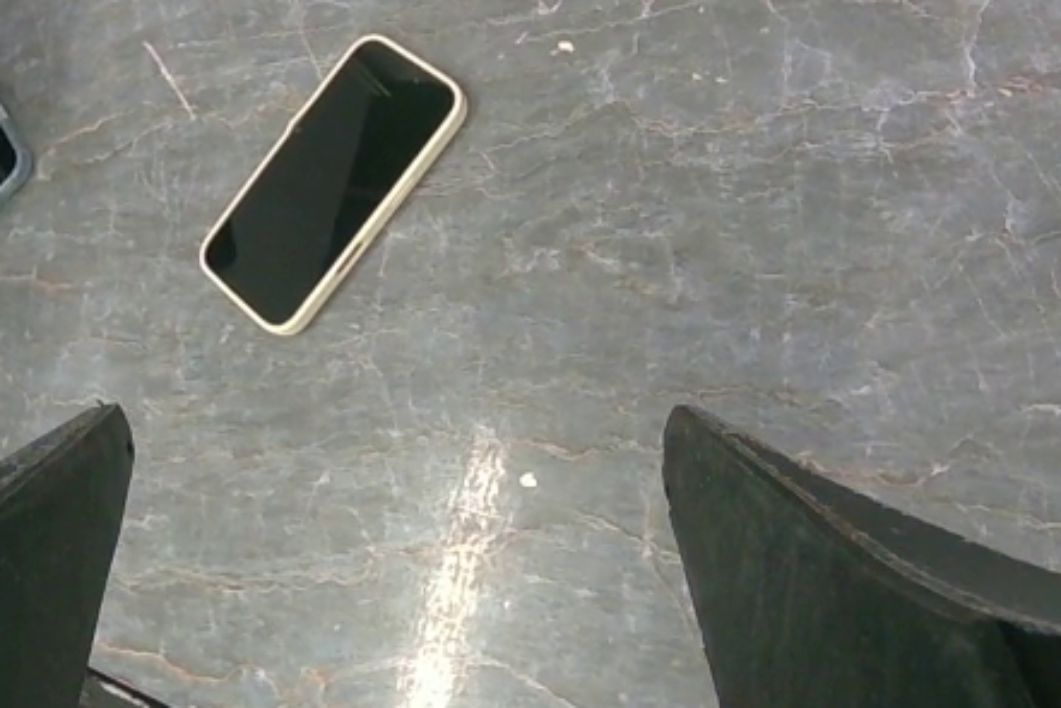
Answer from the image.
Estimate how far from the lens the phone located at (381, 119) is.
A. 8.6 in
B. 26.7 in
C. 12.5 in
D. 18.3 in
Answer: D
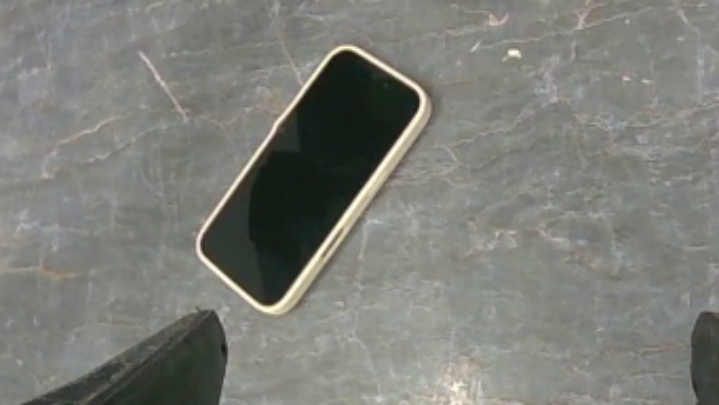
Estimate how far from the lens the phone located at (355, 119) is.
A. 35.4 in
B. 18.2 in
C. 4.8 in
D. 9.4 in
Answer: B
